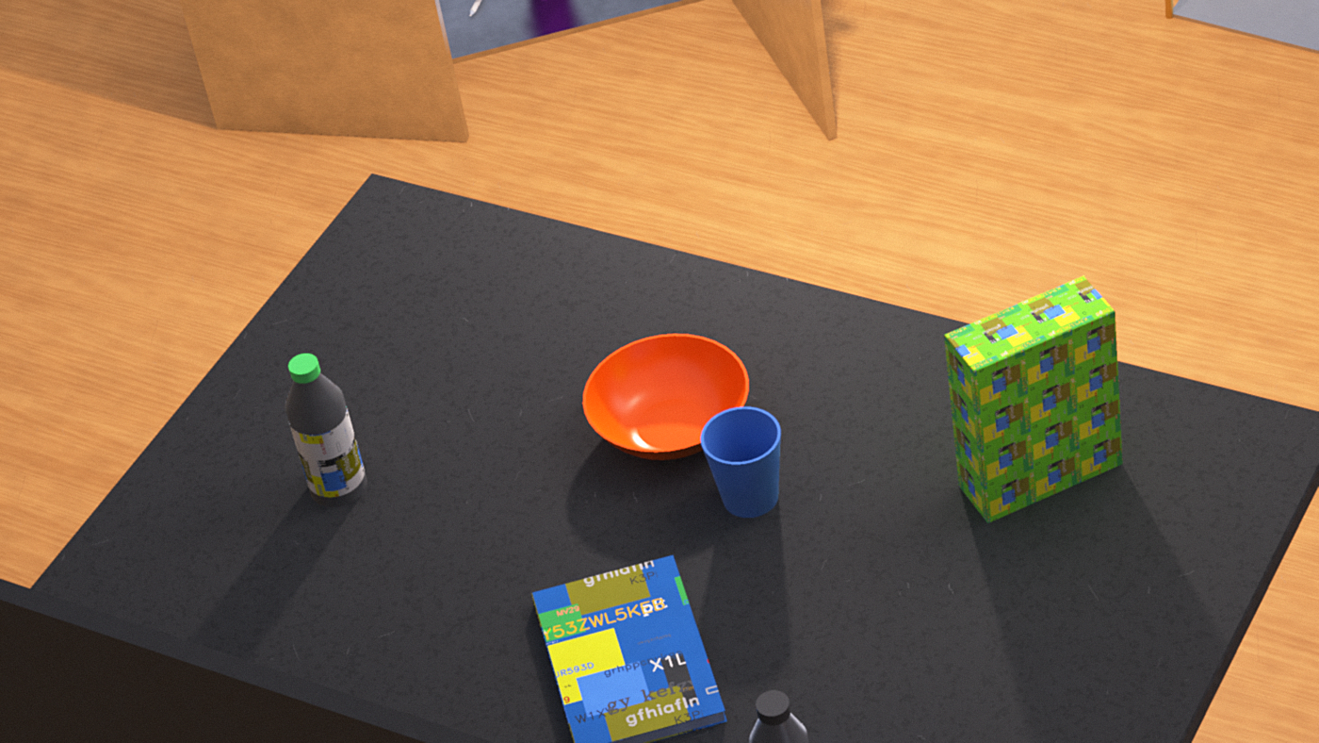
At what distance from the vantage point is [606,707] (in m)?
3.09

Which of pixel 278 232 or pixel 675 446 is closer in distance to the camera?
pixel 675 446

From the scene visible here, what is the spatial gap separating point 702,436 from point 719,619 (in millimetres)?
189

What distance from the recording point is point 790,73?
4917 millimetres

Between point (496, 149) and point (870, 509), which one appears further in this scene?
point (496, 149)

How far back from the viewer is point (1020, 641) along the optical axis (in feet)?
10.18

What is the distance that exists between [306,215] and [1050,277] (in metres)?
1.14

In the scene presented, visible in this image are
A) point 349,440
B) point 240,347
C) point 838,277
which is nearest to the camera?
point 349,440

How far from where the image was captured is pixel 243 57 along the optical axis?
4933mm

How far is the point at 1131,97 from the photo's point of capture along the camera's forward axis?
4.82 metres

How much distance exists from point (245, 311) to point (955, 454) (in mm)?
1770

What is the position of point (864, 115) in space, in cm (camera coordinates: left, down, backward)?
(-31.0, -38.6, -487.3)

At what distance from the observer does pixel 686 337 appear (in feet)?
11.15

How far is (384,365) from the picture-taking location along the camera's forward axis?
3.50 m

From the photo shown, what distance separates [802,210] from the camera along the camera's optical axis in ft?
15.54

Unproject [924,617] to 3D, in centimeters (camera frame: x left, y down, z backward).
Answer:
(-25.8, 23.9, -314.2)

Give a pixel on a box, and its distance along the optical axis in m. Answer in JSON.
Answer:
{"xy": [1034, 398], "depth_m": 3.134}

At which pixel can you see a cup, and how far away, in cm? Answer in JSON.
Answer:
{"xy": [744, 459], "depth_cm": 329.0}

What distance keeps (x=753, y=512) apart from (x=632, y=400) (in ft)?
0.71
